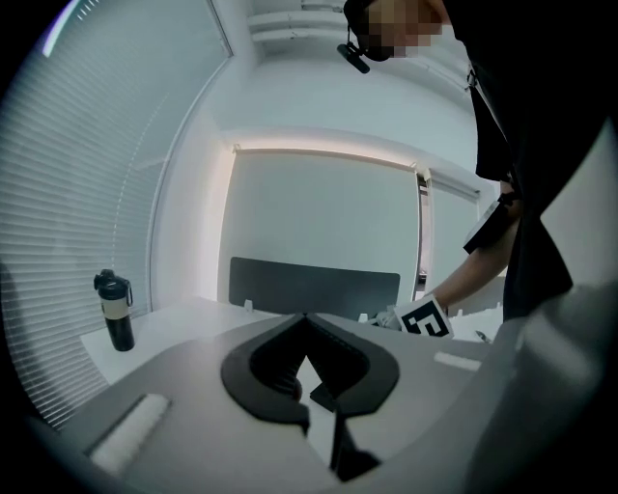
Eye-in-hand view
Operator: Looking at this photo, is the spot at (260,295) farther from the camera than the spot at (204,288)?
Robot: No
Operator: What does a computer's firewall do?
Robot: It monitors network traffic and blocks connections that aren't allowed.
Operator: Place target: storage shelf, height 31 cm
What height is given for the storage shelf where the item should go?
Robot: The storage shelf height is given as 31 cm.
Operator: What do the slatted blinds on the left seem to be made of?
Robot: They look like they are made of thin metal or plastic slats.
Operator: How much larger is the depth of the spot at (289,143) than that of the dark upright panel at (315,288)?
Robot: My estimate is 225 mm.
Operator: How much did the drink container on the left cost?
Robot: Can't tell from the photo
Operator: In the actual world, the dark upright panel at (315,288) is how far from the spot at (193,227)?
Robot: My estimate is 715 mm.
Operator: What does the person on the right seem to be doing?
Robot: Handling something on the table
